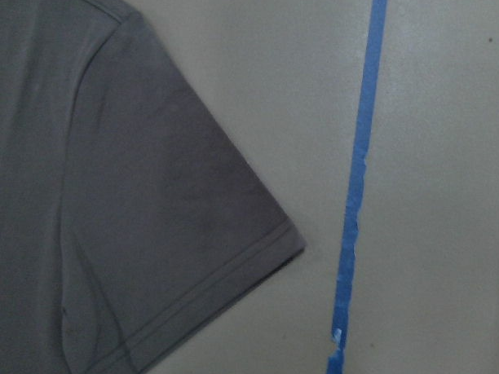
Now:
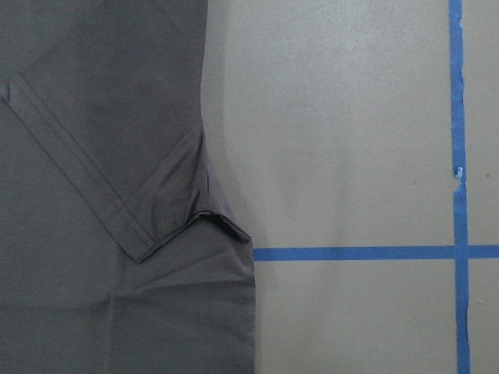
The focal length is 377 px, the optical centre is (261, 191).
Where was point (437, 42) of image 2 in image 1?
[335, 179]
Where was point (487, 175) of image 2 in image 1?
[372, 345]
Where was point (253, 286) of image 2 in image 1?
out of view
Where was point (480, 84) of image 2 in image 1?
[378, 234]
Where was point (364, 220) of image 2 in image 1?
[222, 371]
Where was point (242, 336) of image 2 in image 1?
out of view
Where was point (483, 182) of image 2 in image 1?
[366, 353]
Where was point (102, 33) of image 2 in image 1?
out of view
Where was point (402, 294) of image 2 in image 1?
out of view
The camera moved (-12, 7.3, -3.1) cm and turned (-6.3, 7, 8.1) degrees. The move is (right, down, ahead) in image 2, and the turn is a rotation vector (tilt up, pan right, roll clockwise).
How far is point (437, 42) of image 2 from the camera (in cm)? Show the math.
Match in image 1: (335, 179)
Lens distortion: small
With the camera's turn undone = (335, 179) rotated by (6.3, -7, -8.1) degrees = (283, 131)
Disparity in x = 283 - 437 = -154 px
Pixels from centre = 283 - 261 = 22 px
Depth = (focal length * move right - pixels from centre * move ahead) / disparity = (377 * (-12) - 22 * (-3.1)) / (-154) = (-4524 - (-68.2)) / (-154) = -4455.8 / (-154) = 28.9 cm
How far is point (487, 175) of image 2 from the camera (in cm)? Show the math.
Match in image 1: (372, 345)
Lens distortion: small
With the camera's turn undone = (372, 345) rotated by (6.3, -7, -8.1) degrees = (337, 282)
Disparity in x = 337 - 487 = -150 px
Pixels from centre = 337 - 261 = 76 px
Depth = (focal length * move right - pixels from centre * move ahead) / disparity = (377 * (-12) - 76 * (-3.1)) / (-150) = (-4524 - (-235.6)) / (-150) = -4288.4 / (-150) = 28.6 cm
